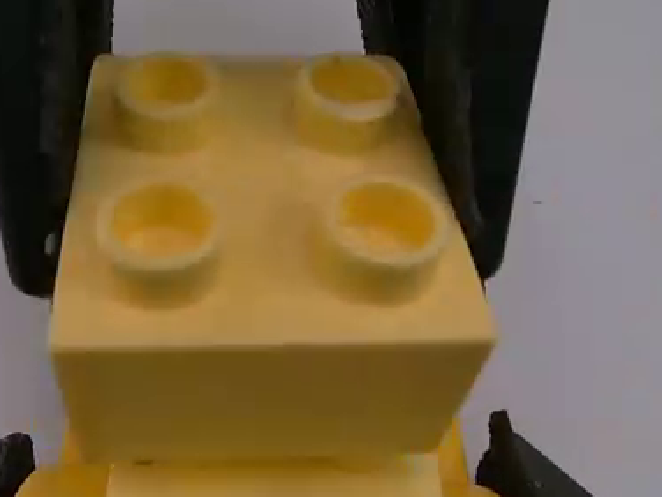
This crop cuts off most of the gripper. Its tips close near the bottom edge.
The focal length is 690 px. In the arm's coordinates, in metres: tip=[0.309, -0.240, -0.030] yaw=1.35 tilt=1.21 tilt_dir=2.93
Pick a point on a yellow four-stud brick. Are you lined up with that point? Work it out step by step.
Yellow four-stud brick: pixel (254, 221)
Going straight down, the gripper lands at: (245, 476)
Error right in the picture ≈ 0.003 m
Error up in the picture ≈ 0.000 m
Picture right, in the arm's axes = (cos(yaw), sin(yaw)) = (cos(1.35), sin(1.35)) = (0.219, 0.976)
Picture up, in the arm's axes = (-sin(yaw), cos(yaw)) = (-0.976, 0.219)
Move = error right · picture right + error up · picture up = 0.003 · (0.219, 0.976) + 0.000 · (-0.976, 0.219) = (0.001, 0.003) m
Goal = tip + move = (0.309, -0.240) + (0.001, 0.003) = (0.310, -0.237) m
Length of the move = √(0.001² + 0.003²) = 0.003 m
Lined up (within 0.02 m)? 0.003 < 0.02, so yes
